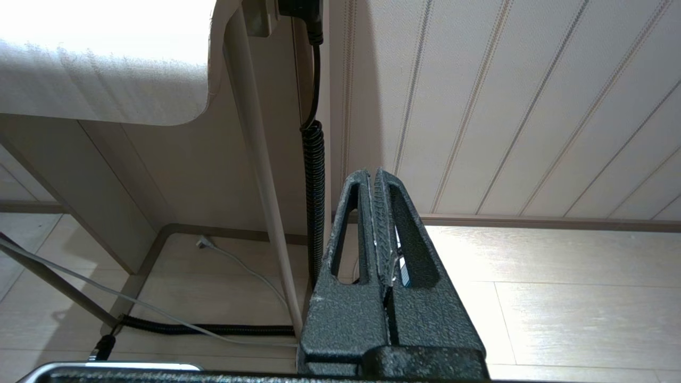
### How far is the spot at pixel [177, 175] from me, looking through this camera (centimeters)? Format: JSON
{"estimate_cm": 76.2}

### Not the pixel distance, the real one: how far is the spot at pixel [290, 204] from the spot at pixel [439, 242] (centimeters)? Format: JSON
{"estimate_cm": 41.2}

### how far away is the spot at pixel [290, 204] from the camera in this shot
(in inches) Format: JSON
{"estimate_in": 31.8}

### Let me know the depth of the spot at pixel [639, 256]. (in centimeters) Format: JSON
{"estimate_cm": 89.6}

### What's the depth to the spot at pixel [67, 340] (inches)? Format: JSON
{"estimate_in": 29.6}

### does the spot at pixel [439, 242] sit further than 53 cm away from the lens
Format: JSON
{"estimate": true}

